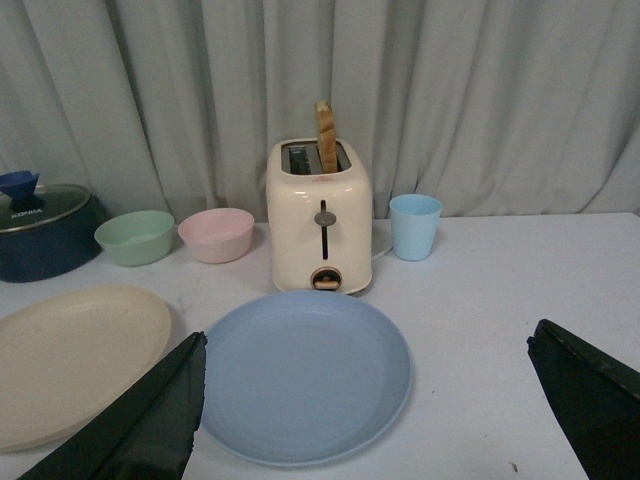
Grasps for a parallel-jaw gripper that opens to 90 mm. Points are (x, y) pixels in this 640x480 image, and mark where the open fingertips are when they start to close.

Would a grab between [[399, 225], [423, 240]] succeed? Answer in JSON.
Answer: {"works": false, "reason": "finger_hits_object"}

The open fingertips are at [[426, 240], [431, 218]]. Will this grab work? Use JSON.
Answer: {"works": true}

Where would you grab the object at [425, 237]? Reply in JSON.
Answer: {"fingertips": [[383, 227], [443, 233]]}

